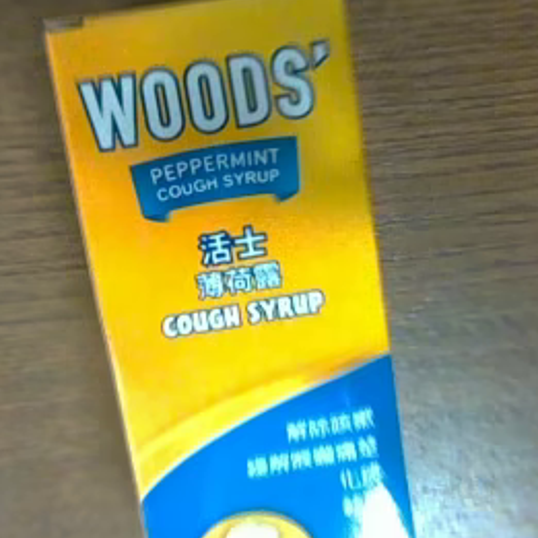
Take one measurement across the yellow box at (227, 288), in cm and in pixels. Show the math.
Real size: about 5.4 cm
Endpoints: (97, 306), (377, 269)
Size in pixels = sqrt((377 - 97)^2 + (306 - 269)^2) = 282 px
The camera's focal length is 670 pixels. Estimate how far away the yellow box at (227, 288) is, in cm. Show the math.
Depth = focal length * real size / size in pixels = 670 * 5.4 / 282 = 12.8 cm
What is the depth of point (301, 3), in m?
0.123
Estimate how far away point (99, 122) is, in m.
0.123
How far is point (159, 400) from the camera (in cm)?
13.0
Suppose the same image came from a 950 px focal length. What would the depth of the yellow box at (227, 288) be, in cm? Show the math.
Depth = focal length * real size / size in pixels = 950 * 5.4 / 282 = 18.2 cm
